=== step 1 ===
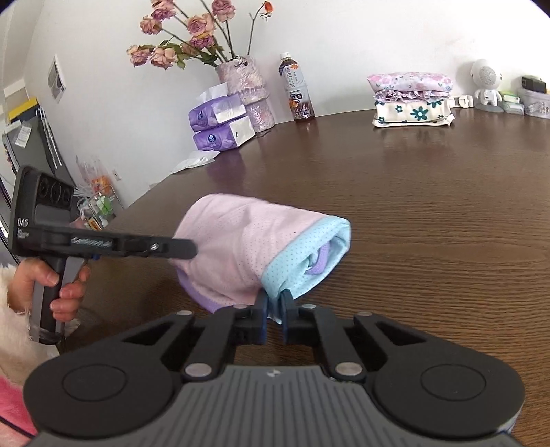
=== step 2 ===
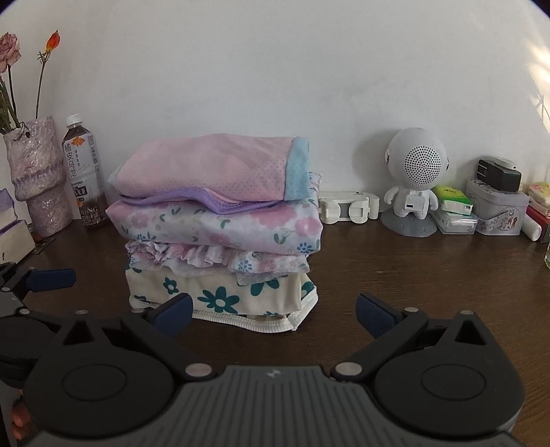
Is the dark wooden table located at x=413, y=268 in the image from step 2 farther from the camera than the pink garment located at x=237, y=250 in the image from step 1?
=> yep
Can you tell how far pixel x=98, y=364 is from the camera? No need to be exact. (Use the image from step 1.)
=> 2 inches
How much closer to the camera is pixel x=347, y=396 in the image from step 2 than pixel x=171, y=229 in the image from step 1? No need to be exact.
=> 12 inches
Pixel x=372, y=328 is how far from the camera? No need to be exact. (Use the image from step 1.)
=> 3 inches
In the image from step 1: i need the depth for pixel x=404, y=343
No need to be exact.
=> 3 inches
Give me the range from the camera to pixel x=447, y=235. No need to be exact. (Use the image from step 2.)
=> 12 inches
